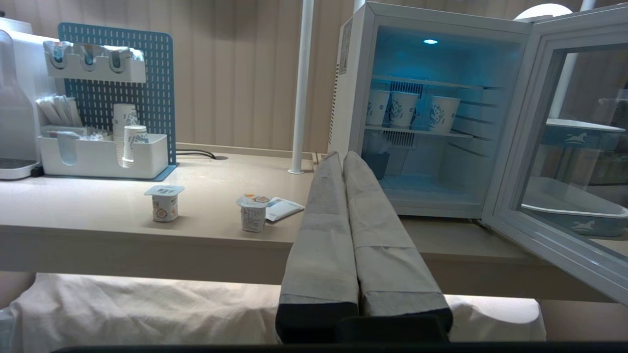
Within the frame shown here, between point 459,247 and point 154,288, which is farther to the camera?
point 154,288

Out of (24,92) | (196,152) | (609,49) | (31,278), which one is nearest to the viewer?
(609,49)

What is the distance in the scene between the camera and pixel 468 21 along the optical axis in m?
0.653

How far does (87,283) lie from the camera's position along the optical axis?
870mm

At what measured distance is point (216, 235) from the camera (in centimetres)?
62.0

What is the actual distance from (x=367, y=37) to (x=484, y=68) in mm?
342

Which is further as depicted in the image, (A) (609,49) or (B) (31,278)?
(B) (31,278)

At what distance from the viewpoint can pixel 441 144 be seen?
3.110 feet

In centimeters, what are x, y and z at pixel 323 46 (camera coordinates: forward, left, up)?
(116.8, -2.7, 48.7)

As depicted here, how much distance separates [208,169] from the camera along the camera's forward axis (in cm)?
103.4

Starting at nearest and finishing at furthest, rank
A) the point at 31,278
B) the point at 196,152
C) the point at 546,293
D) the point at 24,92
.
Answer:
the point at 546,293 → the point at 24,92 → the point at 31,278 → the point at 196,152

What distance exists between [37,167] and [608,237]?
1.467m

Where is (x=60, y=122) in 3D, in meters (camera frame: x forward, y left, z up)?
(0.858, 0.687, 0.154)

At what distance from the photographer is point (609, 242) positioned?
2.519 ft

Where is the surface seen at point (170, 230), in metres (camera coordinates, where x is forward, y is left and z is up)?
(0.621, 0.281, -0.098)

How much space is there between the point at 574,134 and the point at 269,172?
0.854 meters

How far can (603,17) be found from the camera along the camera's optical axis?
20.39 inches

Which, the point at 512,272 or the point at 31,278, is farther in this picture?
the point at 31,278

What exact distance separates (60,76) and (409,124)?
3.011 feet

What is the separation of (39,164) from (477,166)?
113.0cm

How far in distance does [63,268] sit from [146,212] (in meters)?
0.178

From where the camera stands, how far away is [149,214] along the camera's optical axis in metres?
0.679

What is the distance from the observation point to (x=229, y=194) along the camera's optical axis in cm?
83.6
